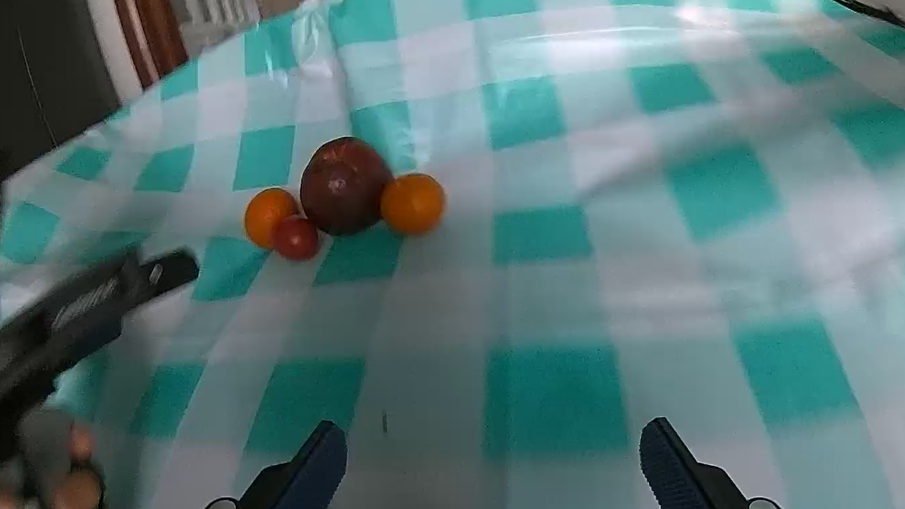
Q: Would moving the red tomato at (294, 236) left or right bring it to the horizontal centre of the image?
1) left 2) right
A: 2) right
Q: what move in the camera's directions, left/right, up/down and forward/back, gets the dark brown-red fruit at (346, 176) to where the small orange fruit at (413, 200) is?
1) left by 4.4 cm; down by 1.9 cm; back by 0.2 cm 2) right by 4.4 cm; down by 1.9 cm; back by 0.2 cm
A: 2) right by 4.4 cm; down by 1.9 cm; back by 0.2 cm
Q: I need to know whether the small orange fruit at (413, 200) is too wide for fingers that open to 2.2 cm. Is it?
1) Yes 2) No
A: 1) Yes
